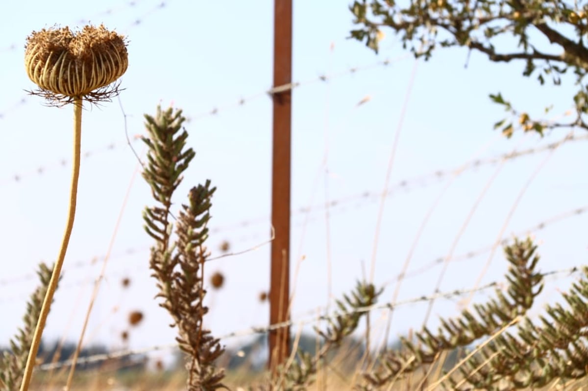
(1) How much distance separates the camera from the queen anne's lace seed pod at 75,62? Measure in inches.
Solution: Around 22 inches
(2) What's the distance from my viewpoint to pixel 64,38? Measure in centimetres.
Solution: Around 58 centimetres
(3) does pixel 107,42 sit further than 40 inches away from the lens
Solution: Nope
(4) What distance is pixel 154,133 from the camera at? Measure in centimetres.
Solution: Around 66 centimetres
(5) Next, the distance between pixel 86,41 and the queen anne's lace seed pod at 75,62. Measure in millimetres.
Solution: Around 11 millimetres
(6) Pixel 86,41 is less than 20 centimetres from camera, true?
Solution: Nope
